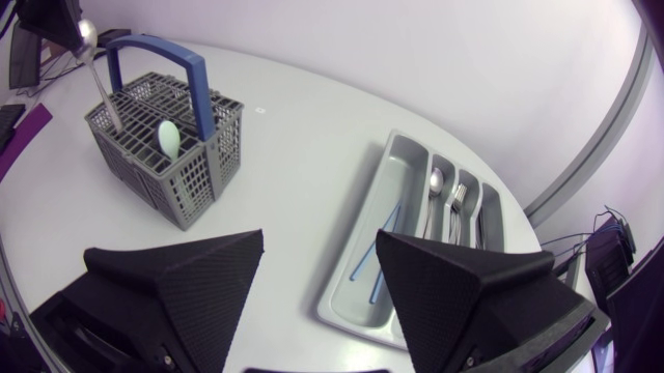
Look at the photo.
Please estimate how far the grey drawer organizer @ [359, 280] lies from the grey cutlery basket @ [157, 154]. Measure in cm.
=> Estimated: 28.3 cm.
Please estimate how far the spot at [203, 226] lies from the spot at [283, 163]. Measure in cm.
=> Estimated: 17.0 cm.
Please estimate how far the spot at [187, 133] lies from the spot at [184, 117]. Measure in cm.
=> Estimated: 3.0 cm.
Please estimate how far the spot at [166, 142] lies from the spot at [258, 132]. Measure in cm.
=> Estimated: 24.6 cm.
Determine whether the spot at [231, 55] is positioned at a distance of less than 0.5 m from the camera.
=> No.
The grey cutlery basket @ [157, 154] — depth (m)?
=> 0.196 m from the camera.
